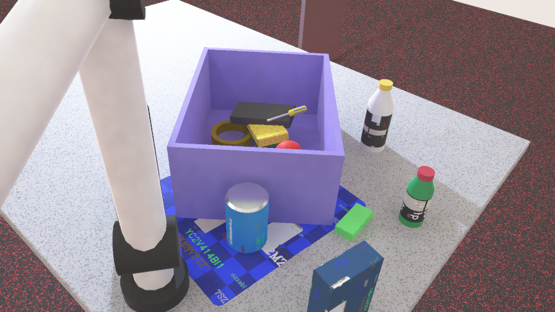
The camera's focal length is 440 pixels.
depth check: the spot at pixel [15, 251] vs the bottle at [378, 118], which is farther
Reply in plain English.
The more distant is the spot at pixel [15, 251].

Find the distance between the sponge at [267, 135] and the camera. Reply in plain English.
Roughly 94.5 centimeters.

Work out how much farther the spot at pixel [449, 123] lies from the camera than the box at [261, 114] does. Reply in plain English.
It's 15.8 centimeters farther away.

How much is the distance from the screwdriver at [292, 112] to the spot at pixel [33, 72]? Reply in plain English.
Looks like 69.3 centimeters.

